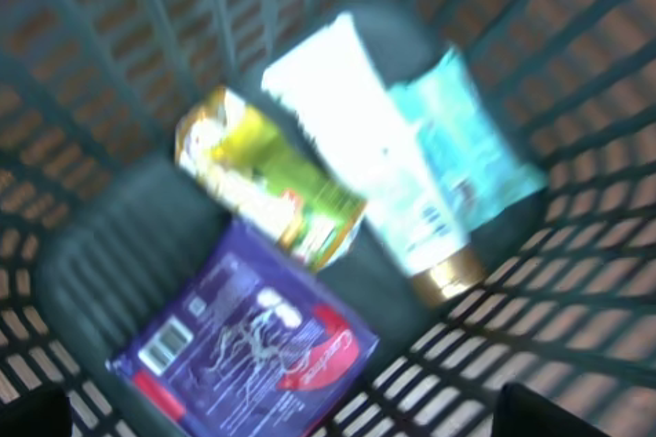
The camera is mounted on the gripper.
What's the straight-line gap from fingertip to the purple packet seen at (247, 359)? [inches]
7.0 inches.

